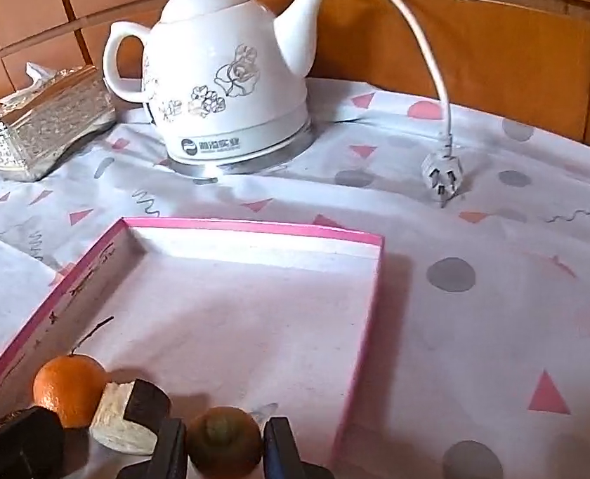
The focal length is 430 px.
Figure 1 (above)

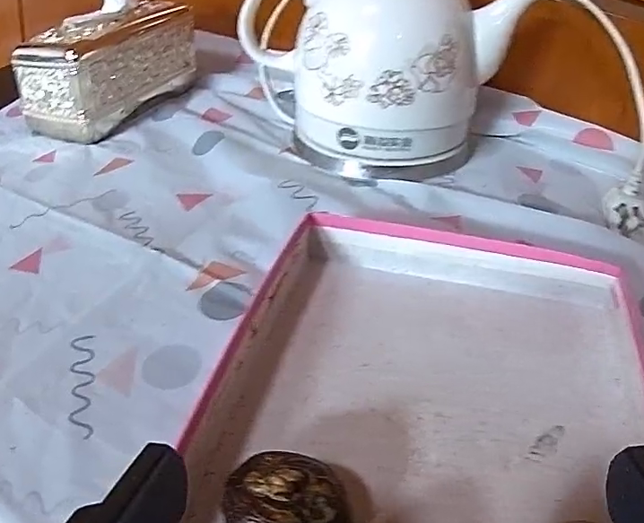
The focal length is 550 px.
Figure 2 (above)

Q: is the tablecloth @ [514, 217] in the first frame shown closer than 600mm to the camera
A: Yes
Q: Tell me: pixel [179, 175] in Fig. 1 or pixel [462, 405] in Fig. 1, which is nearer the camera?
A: pixel [462, 405] in Fig. 1
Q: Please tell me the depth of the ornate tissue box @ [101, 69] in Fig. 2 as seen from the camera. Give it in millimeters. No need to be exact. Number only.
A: 461
